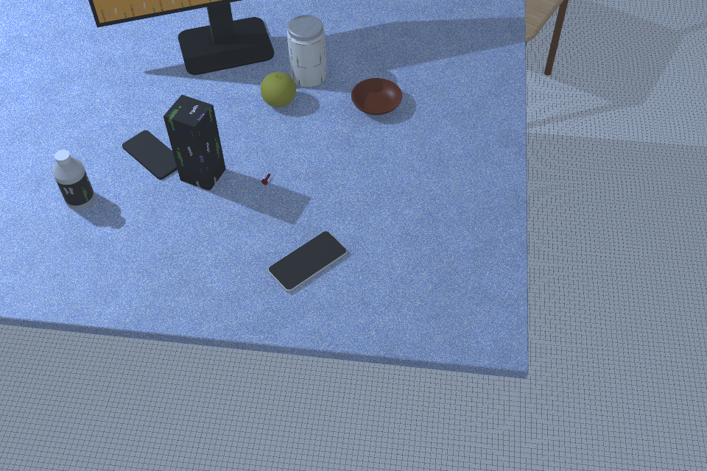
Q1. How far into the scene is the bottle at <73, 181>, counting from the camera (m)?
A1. 1.67 m

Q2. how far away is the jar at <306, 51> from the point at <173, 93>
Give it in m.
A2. 0.34 m

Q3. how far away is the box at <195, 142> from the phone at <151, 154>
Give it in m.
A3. 0.22 m

